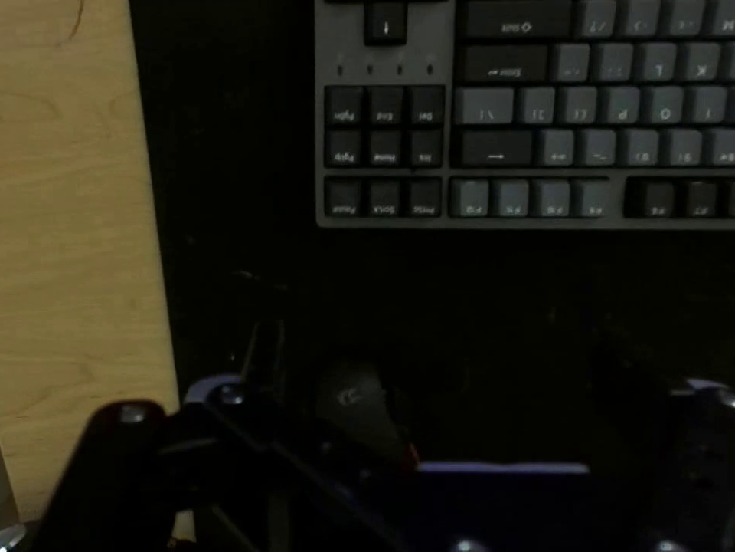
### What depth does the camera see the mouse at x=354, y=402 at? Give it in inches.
11.8

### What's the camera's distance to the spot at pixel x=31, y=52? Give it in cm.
28.5

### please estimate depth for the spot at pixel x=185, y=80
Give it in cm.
28.7

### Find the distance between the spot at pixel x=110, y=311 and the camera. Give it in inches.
12.7

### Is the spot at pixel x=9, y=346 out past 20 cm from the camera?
Yep.

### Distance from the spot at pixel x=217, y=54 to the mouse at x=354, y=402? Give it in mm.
195

